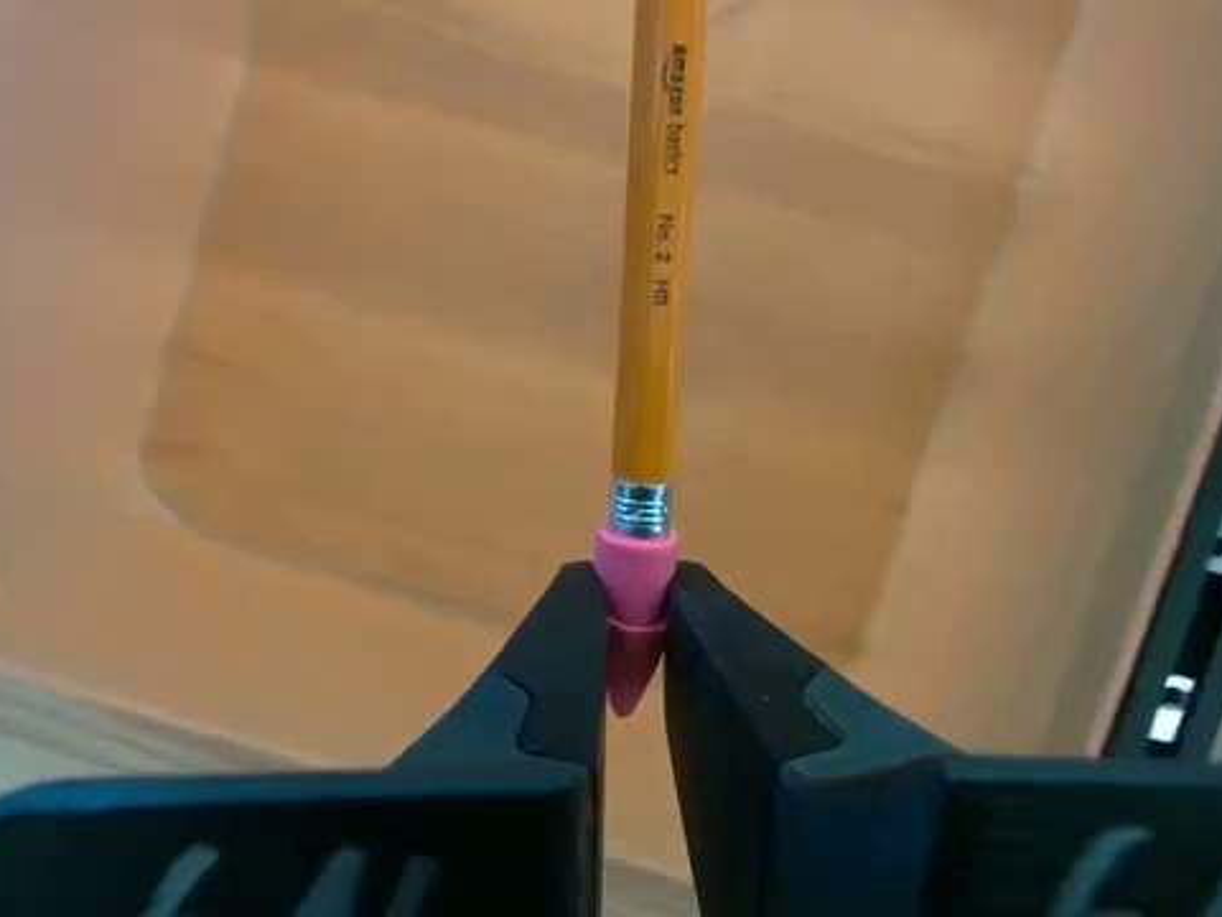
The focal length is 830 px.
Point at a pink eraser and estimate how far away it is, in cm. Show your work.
Pixel: (637, 561)
Endpoints: (630, 712), (636, 541)
Size in the image = sqrt((636 - 630)**2 + (712 - 541)**2) = 171 px
True size ~ 2.1 cm
Distance from the camera = focal length * true size / size in the image = 830 * 2.1 / 171 = 10.2 cm
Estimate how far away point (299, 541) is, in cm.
18.7
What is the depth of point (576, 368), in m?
0.184
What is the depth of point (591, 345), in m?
0.183
